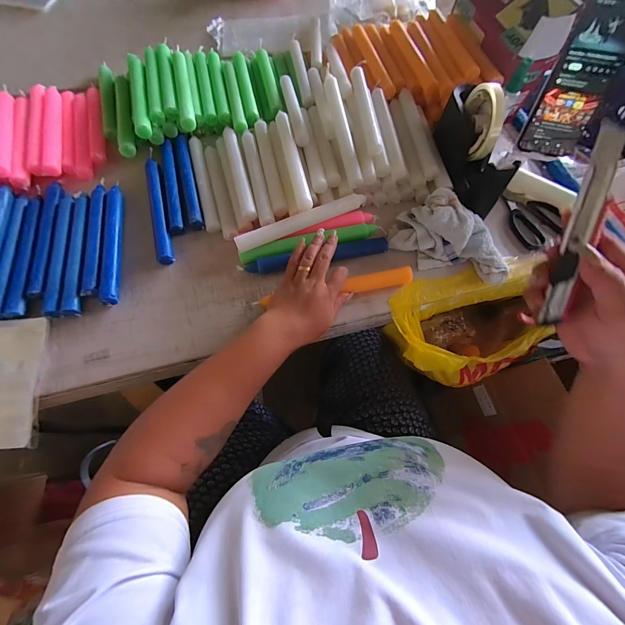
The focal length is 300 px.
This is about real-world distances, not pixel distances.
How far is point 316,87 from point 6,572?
86.8cm

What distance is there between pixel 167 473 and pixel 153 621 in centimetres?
10.3

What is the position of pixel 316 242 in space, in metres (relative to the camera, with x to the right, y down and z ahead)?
(0.005, -0.090, 0.384)

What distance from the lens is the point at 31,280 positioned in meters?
0.40

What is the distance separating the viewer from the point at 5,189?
44.7 centimetres

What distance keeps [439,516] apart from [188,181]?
1.715ft

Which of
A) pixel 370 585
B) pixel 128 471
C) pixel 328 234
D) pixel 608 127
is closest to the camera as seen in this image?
pixel 370 585

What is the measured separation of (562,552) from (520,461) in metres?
0.42

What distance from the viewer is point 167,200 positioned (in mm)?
456

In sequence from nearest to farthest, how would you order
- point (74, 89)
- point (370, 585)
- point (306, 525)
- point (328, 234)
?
point (370, 585)
point (306, 525)
point (328, 234)
point (74, 89)

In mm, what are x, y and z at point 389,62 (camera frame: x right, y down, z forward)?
(146, -477, 564)

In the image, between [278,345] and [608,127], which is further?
[608,127]

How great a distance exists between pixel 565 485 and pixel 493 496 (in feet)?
0.59

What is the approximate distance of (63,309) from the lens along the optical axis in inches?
15.11

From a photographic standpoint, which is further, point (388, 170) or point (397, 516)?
point (388, 170)

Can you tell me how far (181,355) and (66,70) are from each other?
0.67 metres

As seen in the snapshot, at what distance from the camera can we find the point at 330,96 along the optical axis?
461 millimetres

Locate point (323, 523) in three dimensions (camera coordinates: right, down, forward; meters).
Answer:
(0.008, 0.151, 0.213)

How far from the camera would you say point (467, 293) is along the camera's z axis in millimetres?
429

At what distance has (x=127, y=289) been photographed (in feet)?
1.36

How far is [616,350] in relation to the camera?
0.784ft

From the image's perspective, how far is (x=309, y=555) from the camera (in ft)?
0.63

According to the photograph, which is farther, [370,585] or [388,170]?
[388,170]
